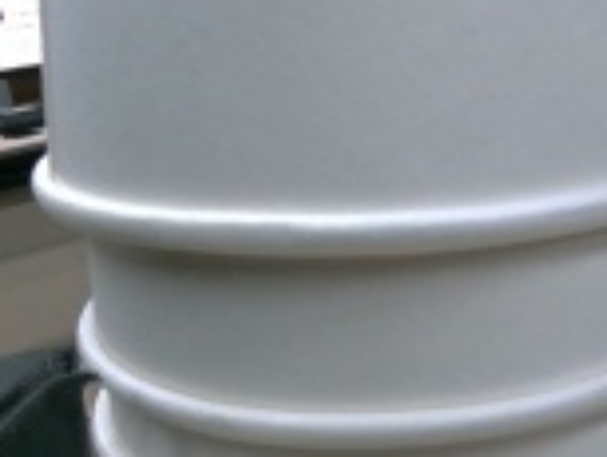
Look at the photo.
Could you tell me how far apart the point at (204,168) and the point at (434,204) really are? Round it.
0.02 metres
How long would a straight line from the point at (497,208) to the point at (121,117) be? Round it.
0.04 metres
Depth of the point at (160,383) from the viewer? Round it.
0.08 metres
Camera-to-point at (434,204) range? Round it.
0.08 metres
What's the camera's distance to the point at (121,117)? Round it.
0.09 metres
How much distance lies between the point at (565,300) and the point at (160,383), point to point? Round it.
0.04 metres
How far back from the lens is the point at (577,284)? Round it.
0.08 metres
